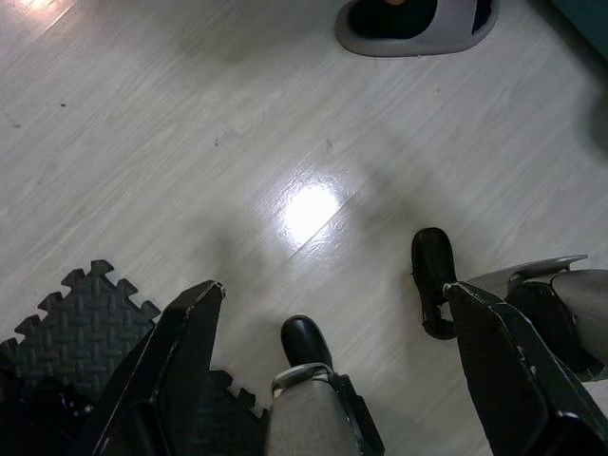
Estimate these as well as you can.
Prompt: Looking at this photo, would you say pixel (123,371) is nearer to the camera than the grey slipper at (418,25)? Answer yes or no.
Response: Yes

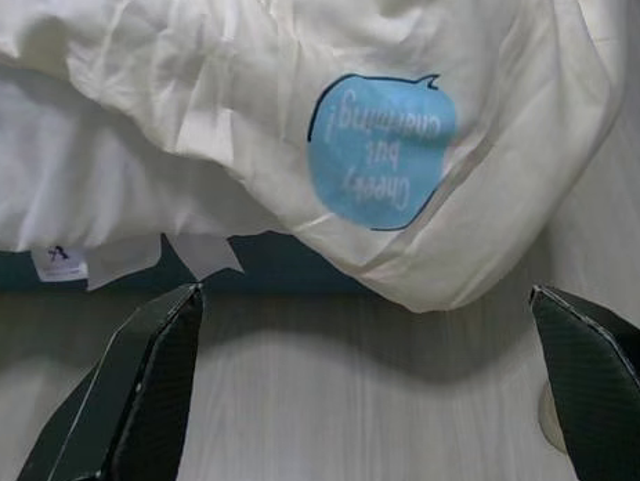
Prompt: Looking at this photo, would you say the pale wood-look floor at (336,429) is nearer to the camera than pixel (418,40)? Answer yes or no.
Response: No

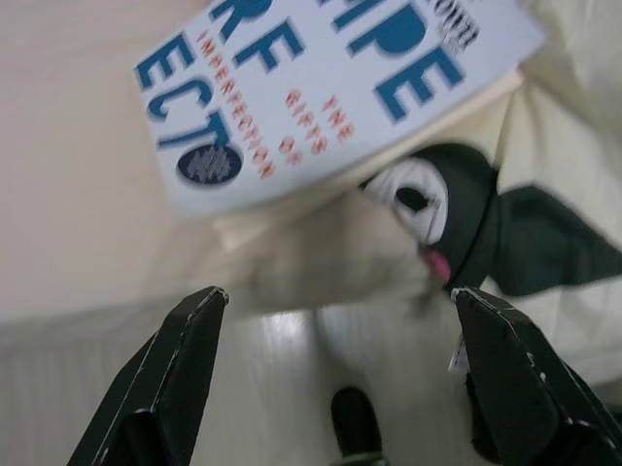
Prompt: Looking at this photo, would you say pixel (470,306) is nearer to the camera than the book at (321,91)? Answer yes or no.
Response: Yes

